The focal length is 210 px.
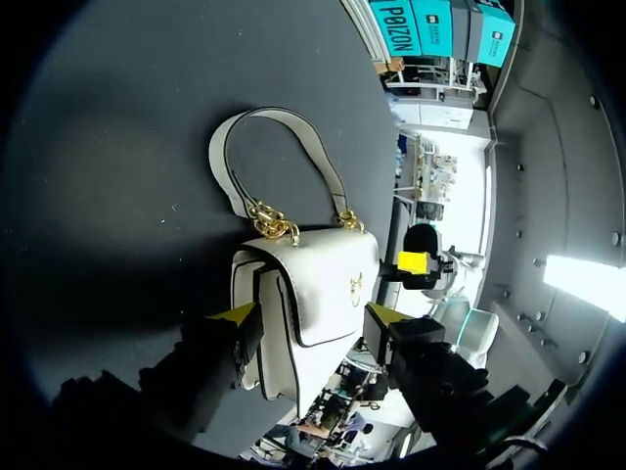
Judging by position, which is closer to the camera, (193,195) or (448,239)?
(193,195)

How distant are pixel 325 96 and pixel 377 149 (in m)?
0.259

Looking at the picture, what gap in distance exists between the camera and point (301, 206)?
0.619 ft

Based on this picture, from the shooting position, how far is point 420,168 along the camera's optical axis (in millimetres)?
4326

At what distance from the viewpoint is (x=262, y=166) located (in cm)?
13.8

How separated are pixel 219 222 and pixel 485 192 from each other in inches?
228.87

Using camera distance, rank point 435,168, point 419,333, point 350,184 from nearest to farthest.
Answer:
point 419,333
point 350,184
point 435,168

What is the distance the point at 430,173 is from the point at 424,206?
3.121ft

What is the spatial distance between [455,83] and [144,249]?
4390 millimetres

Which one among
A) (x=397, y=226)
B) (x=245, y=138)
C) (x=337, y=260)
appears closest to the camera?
(x=245, y=138)

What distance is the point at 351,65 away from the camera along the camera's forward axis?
24.7 centimetres

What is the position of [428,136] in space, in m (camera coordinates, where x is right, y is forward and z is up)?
(2.892, 4.167, 2.392)

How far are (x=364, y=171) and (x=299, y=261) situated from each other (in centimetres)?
28.0

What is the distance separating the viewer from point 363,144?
32.5 cm

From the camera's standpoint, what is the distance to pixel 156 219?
0.078 metres

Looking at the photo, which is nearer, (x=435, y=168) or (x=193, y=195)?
(x=193, y=195)

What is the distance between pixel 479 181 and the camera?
12.693 feet

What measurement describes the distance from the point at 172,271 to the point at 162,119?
0.252ft

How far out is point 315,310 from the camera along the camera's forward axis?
11.7 centimetres

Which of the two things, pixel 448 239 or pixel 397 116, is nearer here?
pixel 397 116

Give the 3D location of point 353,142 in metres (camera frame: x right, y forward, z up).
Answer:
(0.061, 0.284, 0.134)

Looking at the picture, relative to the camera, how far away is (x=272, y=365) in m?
0.110

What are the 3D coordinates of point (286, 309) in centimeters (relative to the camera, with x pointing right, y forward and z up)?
(-1.4, 10.1, -4.0)
